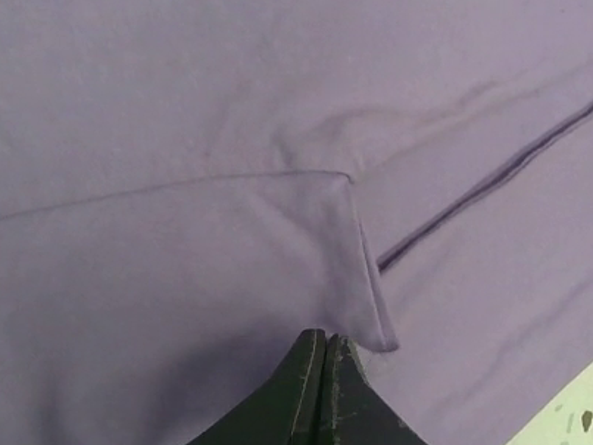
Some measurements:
> Where along the depth axis is point 495,81, counting from the camera?
~8in.
> i need the depth for point 424,180
~8in.
> Calculate the distance from point 495,81 to point 15,423.
~8in.
> What's the depth to point 231,202?
~7in.
> Which of point 270,416 and point 15,423 is the camera farther from?
Point 15,423.
> Depth of point 36,400 from the viewer?
~6in.
> Point 28,404: more than 13in from the lens or not? Answer yes or no.
No.
> Distance from point 36,400 to point 231,202?
~3in.
